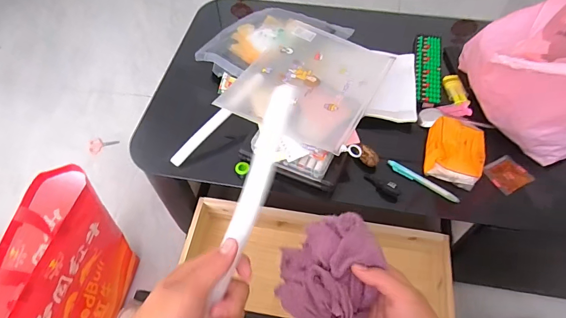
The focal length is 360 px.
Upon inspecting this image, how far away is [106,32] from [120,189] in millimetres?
813

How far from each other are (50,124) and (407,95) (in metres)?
1.21

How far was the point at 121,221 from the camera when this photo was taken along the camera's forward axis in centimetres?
108.2

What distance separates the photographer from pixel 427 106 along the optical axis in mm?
757

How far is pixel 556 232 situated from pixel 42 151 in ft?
5.06

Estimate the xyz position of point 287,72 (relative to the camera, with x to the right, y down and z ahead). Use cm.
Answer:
(0.8, -17.0, 71.5)

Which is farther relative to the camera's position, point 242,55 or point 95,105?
point 95,105

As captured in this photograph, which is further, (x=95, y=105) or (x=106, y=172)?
(x=95, y=105)

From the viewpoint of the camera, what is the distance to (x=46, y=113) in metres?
1.33

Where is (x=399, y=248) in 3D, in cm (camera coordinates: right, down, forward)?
(28.3, 21.9, 87.7)

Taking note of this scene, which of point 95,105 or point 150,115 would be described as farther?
point 95,105

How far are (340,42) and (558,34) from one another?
0.41 m

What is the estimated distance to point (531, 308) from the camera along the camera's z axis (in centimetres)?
96.3

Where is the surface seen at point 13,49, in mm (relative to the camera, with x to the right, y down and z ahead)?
(-1148, -467, 1569)

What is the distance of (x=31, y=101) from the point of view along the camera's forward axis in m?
1.38

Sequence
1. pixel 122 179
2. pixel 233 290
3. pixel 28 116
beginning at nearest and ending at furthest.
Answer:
pixel 233 290, pixel 122 179, pixel 28 116

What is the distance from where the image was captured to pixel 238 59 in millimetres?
783

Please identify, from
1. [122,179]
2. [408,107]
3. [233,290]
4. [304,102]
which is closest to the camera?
[233,290]

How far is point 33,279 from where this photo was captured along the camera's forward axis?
0.58 m

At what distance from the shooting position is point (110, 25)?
1.60 meters

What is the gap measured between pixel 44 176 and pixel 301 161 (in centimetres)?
47.6

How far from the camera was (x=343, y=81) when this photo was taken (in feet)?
2.33

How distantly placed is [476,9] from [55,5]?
184.4 centimetres
